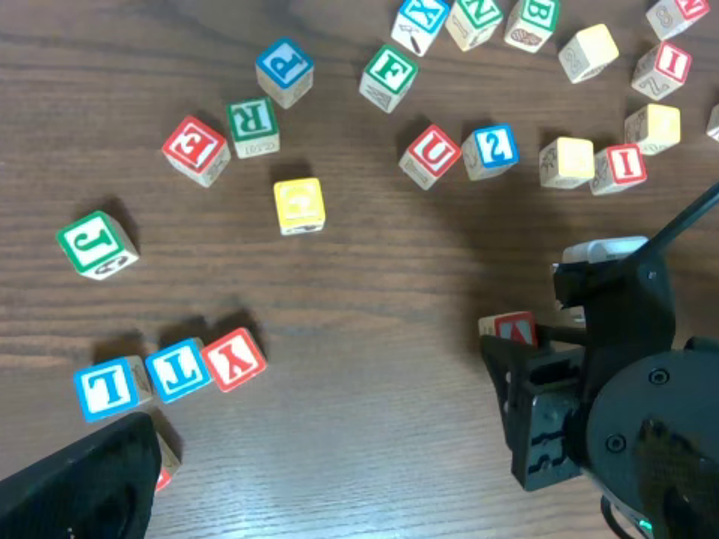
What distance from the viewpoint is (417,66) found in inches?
13.81

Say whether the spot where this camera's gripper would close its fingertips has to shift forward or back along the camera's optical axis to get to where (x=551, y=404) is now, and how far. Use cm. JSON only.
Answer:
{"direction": "forward", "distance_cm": 14.4}

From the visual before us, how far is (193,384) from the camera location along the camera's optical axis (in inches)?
11.90

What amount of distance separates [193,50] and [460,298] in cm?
26.8

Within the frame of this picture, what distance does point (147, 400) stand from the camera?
0.311m

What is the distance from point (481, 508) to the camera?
34.5 cm

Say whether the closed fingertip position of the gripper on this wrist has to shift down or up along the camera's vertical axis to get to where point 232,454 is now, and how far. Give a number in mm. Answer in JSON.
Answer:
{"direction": "down", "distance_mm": 89}

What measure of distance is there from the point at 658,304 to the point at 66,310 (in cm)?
35.0

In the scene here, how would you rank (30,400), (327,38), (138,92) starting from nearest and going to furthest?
(30,400) → (138,92) → (327,38)

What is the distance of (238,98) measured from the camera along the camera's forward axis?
361 millimetres

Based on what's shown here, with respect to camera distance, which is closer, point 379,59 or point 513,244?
point 379,59

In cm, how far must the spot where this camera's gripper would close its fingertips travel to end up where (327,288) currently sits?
25.9

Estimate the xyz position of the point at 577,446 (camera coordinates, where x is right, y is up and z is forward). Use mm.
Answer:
(112, -91, 242)

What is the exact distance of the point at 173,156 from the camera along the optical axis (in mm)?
320

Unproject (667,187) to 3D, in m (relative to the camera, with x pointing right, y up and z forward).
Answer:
(0.267, 0.071, 0.402)

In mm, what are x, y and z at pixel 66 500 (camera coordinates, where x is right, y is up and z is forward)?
(-44, -35, 75)

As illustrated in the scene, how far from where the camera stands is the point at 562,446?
0.830 feet

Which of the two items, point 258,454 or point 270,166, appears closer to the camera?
point 258,454

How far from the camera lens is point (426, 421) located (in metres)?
0.348

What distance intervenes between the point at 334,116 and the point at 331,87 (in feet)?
0.075

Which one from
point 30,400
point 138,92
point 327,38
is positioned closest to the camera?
point 30,400

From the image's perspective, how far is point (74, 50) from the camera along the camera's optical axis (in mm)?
350

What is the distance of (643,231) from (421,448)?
25.6cm

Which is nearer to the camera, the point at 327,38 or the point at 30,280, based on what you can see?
the point at 30,280

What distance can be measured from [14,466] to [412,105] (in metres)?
0.363

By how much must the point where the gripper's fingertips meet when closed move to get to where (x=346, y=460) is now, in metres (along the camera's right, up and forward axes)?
(-0.014, -0.099, 0.243)

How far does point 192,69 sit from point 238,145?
78 mm
